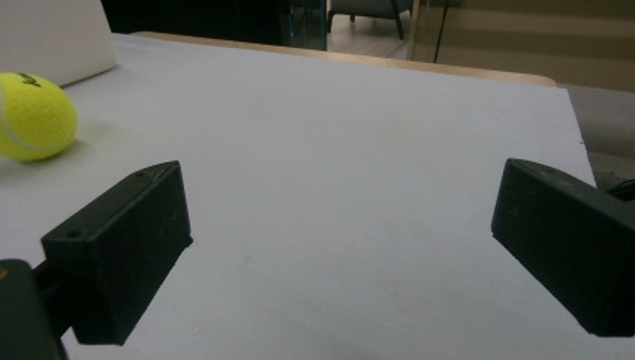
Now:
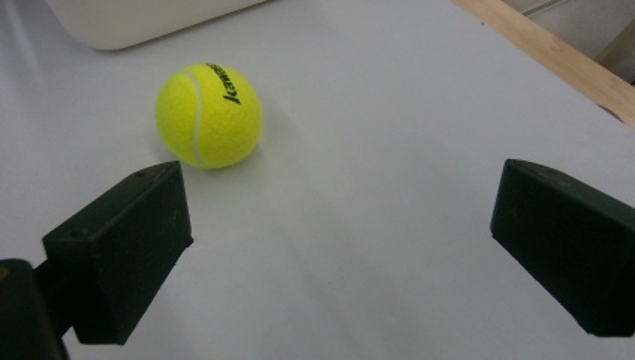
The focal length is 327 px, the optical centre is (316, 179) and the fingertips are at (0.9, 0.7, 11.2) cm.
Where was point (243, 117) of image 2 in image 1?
[46, 95]
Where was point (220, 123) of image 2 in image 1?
[23, 98]
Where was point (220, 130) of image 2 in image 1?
[23, 104]
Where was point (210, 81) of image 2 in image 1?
[6, 75]
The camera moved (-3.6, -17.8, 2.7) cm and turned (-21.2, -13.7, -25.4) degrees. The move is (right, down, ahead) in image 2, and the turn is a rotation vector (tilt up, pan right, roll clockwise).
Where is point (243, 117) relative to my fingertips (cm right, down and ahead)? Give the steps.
Same point in image 1: (46, 95)
Lens distortion: small
Without the rotation = (46, 95) rotated by (21.2, 13.7, 25.4) degrees = (201, -136)
Disparity in y = -136 - 117 = -253 px
Pixels from centre = -136 - 179 = -315 px
Depth = (focal length · move down - pixels from centre · move ahead) / disparity = (327 · (-17.8) - (-315) · 2.7) / (-253) = (-5820.6 - (-850.5)) / (-253) = -4970.1 / (-253) = 19.6 cm
Right of the camera = (x - centre x) · depth / focal length = (243 - 316) · 19.6 / 327 = -4.4 cm
Down from the camera = (y - centre y) · depth / focal length = (117 - 179) · 19.6 / 327 = -3.7 cm
From the fingertips = (right, down, depth) - fingertips = (-4.4, -3.7, 19.6) - (0.9, 0.7, 11.2) = (-5.3, -4.4, 8.4) cm
Between the fingers? no
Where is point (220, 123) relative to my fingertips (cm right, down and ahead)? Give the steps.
Same point in image 1: (23, 98)
Lens distortion: small
Without the rotation = (23, 98) rotated by (21.2, 13.7, 25.4) degrees = (180, -140)
Disparity in y = -140 - 123 = -263 px
Pixels from centre = -140 - 179 = -319 px
Depth = (focal length · move down - pixels from centre · move ahead) / disparity = (327 · (-17.8) - (-319) · 2.7) / (-263) = (-5820.6 - (-861.3)) / (-263) = -4959.3 / (-263) = 18.9 cm
Right of the camera = (x - centre x) · depth / focal length = (220 - 316) · 18.9 / 327 = -5.5 cm
Down from the camera = (y - centre y) · depth / focal length = (123 - 179) · 18.9 / 327 = -3.2 cm
From the fingertips = (right, down, depth) - fingertips = (-5.5, -3.2, 18.9) - (0.9, 0.7, 11.2) = (-6.4, -3.9, 7.7) cm
Between the fingers? no
